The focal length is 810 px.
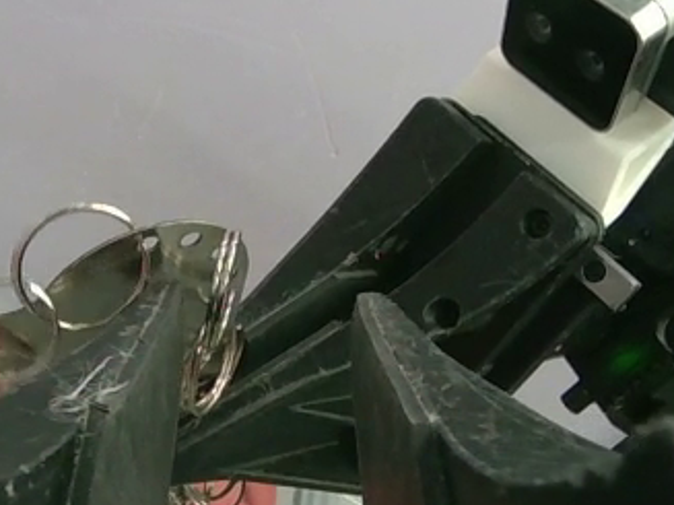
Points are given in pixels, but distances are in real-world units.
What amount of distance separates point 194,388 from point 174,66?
56.9cm

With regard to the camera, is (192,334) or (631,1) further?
(631,1)

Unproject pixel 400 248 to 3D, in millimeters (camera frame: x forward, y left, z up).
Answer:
(222, -17, 1)

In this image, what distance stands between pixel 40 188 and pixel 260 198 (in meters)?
0.215

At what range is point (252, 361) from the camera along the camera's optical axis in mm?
202

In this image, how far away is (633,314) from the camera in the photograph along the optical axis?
0.321 m

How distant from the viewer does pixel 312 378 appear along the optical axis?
0.638ft

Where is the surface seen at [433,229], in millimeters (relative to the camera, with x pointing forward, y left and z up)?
(225, -26, 6)

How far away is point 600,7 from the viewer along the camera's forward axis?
19.7cm

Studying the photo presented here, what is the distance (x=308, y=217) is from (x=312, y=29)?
0.568 ft

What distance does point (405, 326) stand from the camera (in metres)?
0.122

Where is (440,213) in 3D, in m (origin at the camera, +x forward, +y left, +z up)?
(0.224, -0.028, 0.011)

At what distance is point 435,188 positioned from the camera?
21.7cm

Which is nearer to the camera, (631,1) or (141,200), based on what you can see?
(631,1)

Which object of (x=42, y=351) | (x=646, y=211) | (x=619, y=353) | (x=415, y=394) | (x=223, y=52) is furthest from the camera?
(x=223, y=52)

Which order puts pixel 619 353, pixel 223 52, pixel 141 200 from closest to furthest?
pixel 619 353 → pixel 223 52 → pixel 141 200

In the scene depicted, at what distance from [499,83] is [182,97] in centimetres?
51.6

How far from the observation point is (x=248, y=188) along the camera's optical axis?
29.17 inches

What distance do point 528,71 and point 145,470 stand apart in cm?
16.4

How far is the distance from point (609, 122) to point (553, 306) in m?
0.052

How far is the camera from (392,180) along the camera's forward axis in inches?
8.66

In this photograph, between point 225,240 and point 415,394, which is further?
point 225,240

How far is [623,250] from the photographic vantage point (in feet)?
0.955
